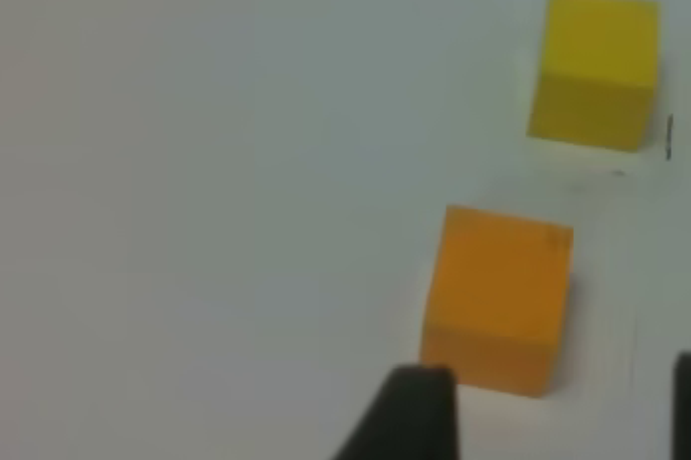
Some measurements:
In the gripper's forward direction, the gap from the tips to the yellow cube @ x=600, y=52 measures 29.0 centimeters.
In the photo, the yellow cube @ x=600, y=52 is found to the right of the gripper.
Measured from the fingertips, the plain orange cube @ x=498, y=287 is 23.6 centimeters away.
